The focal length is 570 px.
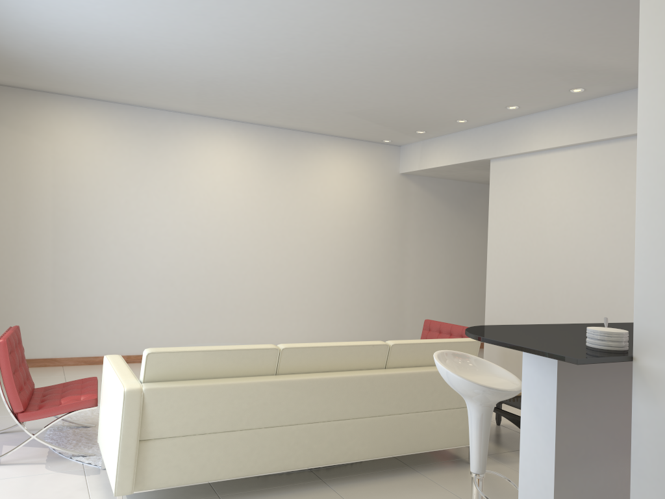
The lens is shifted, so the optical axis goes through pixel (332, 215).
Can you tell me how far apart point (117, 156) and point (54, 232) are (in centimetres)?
116

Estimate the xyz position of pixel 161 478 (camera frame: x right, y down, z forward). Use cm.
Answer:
(-94, 145, 316)

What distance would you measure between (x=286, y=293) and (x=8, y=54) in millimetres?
4421

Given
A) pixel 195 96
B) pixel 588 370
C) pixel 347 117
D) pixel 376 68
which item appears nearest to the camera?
pixel 588 370

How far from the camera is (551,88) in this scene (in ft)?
18.4

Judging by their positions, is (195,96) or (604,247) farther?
(195,96)

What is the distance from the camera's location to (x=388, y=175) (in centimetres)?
888

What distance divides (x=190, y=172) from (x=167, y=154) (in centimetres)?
37

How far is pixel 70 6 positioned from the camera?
4.22 meters

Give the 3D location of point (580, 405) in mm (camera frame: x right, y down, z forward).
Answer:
(1048, 802, 2433)

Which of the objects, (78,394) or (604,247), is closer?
(78,394)

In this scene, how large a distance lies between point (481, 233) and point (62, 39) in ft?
23.1

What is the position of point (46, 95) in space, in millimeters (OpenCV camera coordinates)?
(-3351, -1402, 6735)

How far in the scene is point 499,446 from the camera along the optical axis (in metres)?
4.66

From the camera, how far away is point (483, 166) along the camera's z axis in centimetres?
784

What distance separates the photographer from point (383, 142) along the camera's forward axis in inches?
347

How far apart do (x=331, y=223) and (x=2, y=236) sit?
4.18 meters

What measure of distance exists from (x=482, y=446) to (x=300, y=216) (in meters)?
5.61

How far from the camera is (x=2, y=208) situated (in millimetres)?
6493

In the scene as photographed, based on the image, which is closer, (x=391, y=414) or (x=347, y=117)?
(x=391, y=414)

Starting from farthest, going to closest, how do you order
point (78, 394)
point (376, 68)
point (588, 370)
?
point (376, 68), point (78, 394), point (588, 370)

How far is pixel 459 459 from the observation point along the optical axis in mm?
4311

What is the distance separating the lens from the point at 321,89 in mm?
6079
